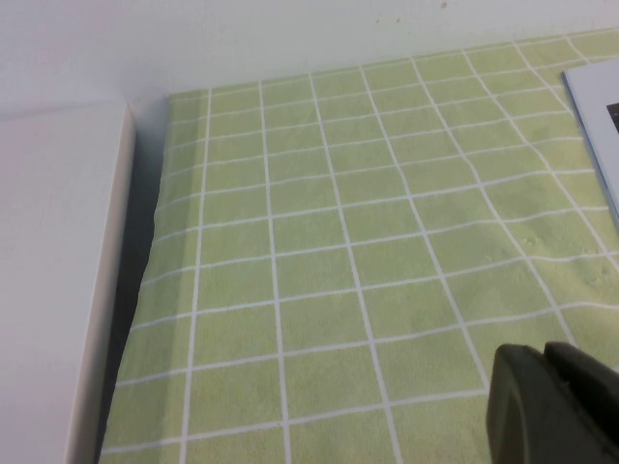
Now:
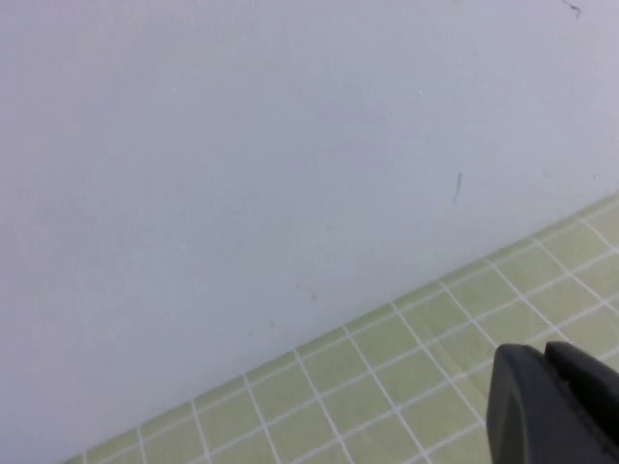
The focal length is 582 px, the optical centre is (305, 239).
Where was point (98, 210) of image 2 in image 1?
out of view
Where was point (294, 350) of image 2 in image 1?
[415, 53]
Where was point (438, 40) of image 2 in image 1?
out of view
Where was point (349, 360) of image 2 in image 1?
[467, 65]
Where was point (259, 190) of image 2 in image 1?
out of view
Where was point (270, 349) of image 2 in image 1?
[395, 39]
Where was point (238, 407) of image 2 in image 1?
[352, 80]
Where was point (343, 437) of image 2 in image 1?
[446, 107]
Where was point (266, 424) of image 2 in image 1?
[375, 92]
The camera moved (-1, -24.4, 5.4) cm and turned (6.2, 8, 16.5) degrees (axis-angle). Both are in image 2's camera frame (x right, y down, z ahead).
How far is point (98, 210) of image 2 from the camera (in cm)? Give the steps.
Match in image 1: out of view, so can't triangulate
Depth by eye ≈ 38.2 cm
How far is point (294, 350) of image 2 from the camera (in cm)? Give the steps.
Match in image 1: (415, 53)
Lens distortion: small
Corrected for the turn = (415, 53) rotated by (-6.2, -8, -16.5) degrees = (286, 110)
Disparity in y = 110 - 350 = -240 px
Pixels from centre = 110 - 239 = -129 px
Depth = (focal length × move down - pixels from centre × move ahead) / disparity = (582 × (-24.4) - (-129) × 5.4) / (-240) = (-14200.8 - (-696.6)) / (-240) = -13504.2 / (-240) = 56.3 cm
